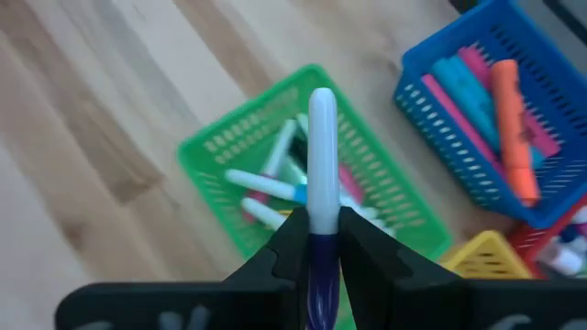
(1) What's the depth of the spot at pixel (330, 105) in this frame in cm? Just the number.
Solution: 10.7
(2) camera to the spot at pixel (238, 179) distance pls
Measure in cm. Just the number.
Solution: 22.1
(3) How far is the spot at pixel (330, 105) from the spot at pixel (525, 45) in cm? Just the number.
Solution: 23.2
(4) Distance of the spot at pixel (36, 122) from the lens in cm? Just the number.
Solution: 23.6
